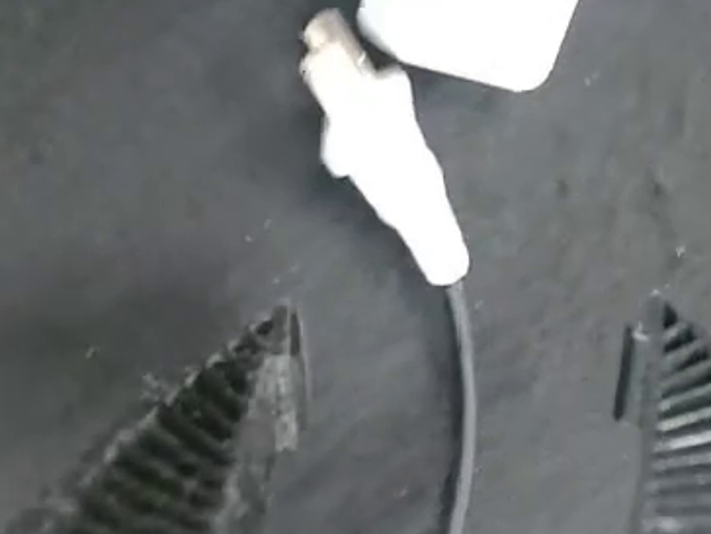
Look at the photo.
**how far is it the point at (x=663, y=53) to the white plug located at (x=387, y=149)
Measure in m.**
0.068 m

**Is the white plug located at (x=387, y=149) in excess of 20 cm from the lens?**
No

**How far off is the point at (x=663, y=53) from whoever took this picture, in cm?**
18.1 cm

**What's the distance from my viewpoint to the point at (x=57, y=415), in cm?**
16.6 cm

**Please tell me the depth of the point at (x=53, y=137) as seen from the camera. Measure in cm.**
14.2 cm

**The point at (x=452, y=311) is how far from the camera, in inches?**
7.6 in

